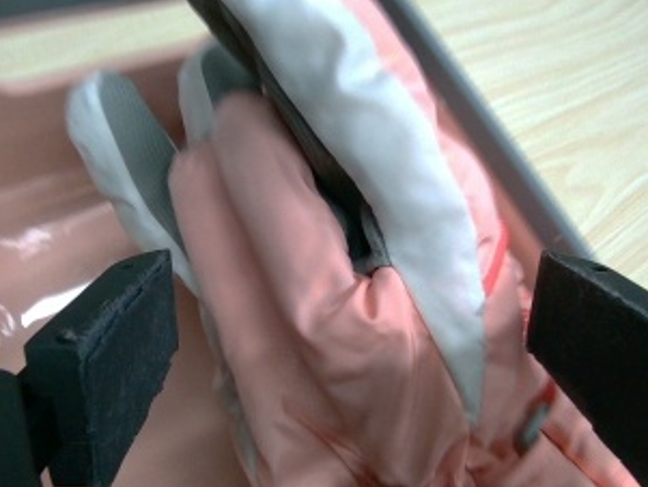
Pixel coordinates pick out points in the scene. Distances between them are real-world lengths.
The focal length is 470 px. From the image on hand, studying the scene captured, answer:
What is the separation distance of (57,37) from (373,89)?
0.721 feet

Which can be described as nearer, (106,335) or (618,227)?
(106,335)

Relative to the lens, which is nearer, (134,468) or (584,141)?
(134,468)

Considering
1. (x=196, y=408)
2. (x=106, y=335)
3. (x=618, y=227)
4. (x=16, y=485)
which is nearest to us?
(x=16, y=485)

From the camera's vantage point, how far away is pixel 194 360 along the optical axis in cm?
19.2

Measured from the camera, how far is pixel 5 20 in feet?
0.421

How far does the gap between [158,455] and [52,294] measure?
76mm

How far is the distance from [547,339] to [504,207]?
0.255ft

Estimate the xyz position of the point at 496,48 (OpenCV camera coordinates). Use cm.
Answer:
(11.4, -13.0, 31.3)

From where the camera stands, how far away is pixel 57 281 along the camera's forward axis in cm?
18.6

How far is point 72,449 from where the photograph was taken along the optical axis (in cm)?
6.4

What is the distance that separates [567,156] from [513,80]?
0.060m

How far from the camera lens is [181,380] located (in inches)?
7.39

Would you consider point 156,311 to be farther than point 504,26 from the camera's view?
No

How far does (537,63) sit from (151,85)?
262 mm

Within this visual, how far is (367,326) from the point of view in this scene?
0.269 ft

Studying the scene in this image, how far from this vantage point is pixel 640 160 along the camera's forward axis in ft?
1.017

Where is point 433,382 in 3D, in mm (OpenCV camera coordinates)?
(20, 25, 84)

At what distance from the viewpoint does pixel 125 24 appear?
0.242 meters

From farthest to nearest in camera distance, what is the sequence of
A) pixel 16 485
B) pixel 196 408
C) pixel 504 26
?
pixel 504 26 > pixel 196 408 > pixel 16 485

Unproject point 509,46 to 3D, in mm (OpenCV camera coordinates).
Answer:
(125, -133, 318)

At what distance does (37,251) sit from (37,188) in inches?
1.00

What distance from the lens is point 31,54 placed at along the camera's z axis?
0.722 ft
